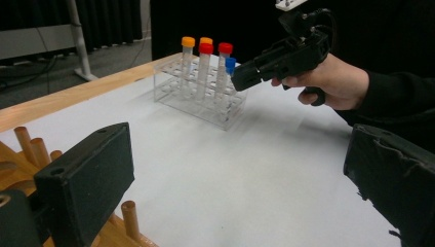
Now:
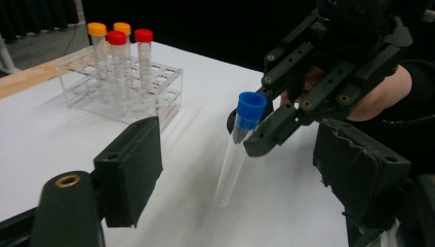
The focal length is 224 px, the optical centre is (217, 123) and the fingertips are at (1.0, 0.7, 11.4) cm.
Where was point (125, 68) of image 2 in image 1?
[206, 73]
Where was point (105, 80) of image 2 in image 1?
[190, 81]
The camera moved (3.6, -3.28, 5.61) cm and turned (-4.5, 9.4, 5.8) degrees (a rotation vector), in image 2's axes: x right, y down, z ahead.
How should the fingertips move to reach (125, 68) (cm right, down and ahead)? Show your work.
In image 1: (206, 73)
Lens distortion: small
Without the rotation = (206, 73) rotated by (4.5, -9.4, -5.8) degrees = (162, 56)
Parallax in x = 162 − 125 = 37 px
Pixels from centre = 162 − 217 = -55 px
Depth = (focal length × move right − pixels from centre × move ahead) ÷ parallax = (224 × 3.6 − (-55) × 5.61) ÷ 37 = (806.4 − (-308.55)) ÷ 37 = 1114.95 ÷ 37 = 30.1 cm
Right of the camera ≈ -12.4 cm
Down from the camera ≈ -7.5 cm
From the fingertips = (right, down, depth) − fingertips = (-12.4, -7.5, 30.1) − (1.0, 0.7, 11.4) = (-13.4, -8.2, 18.7) cm
Would the fingertips close on that exact spot? no
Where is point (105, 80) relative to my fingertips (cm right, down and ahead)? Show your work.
In image 1: (190, 81)
Lens distortion: small
Without the rotation = (190, 81) rotated by (4.5, -9.4, -5.8) degrees = (145, 66)
Parallax in x = 145 − 105 = 40 px
Pixels from centre = 145 − 217 = -72 px
Depth = (focal length × move right − pixels from centre × move ahead) ÷ parallax = (224 × 3.6 − (-72) × 5.61) ÷ 40 = (806.4 − (-403.92)) ÷ 40 = 1210.32 ÷ 40 = 30.3 cm
Right of the camera ≈ -15.4 cm
Down from the camera ≈ -5.9 cm
From the fingertips = (right, down, depth) − fingertips = (-15.4, -5.9, 30.3) − (1.0, 0.7, 11.4) = (-16.4, -6.6, 18.9) cm
Would the fingertips close on that exact spot? no
